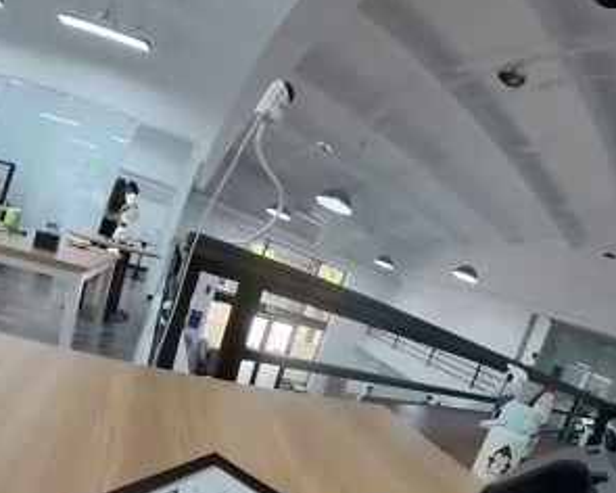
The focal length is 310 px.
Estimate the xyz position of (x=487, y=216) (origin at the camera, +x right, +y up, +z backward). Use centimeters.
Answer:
(294.8, 67.9, -494.4)

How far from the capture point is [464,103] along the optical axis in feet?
10.641

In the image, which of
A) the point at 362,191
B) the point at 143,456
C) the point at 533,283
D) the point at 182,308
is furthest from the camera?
the point at 362,191

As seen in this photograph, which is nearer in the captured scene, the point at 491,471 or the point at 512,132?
the point at 491,471

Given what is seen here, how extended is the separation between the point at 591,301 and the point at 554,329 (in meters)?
0.825

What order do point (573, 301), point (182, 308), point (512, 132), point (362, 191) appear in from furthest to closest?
point (362, 191) > point (573, 301) > point (512, 132) > point (182, 308)

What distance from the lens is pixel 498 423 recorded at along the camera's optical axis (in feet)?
1.499

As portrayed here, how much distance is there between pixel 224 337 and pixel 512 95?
141.65 inches

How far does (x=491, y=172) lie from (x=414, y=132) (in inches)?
46.69

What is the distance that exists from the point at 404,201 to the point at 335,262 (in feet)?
5.605

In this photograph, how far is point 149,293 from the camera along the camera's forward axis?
16.564ft

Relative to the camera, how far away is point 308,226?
665.6 cm

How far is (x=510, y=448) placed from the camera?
41.3cm

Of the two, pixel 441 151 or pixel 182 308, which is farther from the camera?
pixel 441 151

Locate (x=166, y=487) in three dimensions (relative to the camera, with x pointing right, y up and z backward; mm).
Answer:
(-157, -213, -255)

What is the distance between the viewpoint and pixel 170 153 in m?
5.255

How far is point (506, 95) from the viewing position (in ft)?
9.711

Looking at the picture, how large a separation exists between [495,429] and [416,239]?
585.5 centimetres

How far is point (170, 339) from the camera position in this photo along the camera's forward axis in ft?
2.381

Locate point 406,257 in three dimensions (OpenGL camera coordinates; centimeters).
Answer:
(183.8, -16.4, -597.0)

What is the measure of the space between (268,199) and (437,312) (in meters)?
4.037

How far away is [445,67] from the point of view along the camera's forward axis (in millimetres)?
3150
